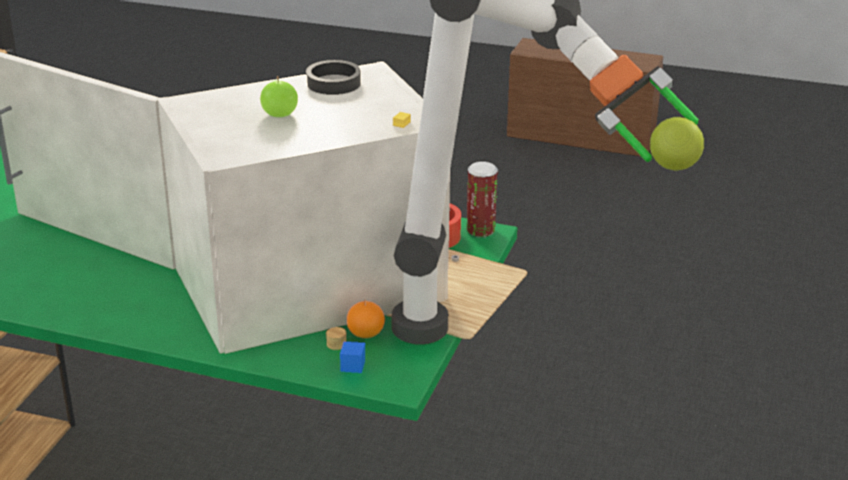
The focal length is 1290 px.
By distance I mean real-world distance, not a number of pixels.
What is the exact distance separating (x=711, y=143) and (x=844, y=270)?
0.938 meters

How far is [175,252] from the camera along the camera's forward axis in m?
2.248

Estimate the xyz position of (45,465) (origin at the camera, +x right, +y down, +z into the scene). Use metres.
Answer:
(-0.953, 0.568, 3.242)

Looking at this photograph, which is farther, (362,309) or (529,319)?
(529,319)

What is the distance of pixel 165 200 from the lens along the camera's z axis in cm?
219.9

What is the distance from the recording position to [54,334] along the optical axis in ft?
6.946

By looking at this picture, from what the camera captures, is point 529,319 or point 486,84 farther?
point 486,84

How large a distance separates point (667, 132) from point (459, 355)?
1.904 m

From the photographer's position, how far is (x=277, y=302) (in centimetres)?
205.0

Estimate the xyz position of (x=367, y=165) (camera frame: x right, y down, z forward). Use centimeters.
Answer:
(-8.8, -11.6, 199.8)

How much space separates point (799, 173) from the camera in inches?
182.66

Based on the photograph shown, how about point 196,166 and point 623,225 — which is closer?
point 196,166

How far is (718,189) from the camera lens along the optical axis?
453.1 cm

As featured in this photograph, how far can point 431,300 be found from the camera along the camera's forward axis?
6.770 feet

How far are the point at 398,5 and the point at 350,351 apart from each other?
3928 mm

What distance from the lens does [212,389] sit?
138.46 inches

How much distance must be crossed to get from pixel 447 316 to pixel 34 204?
2.779 feet

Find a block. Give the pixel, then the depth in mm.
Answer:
[401, 119], 2014 mm
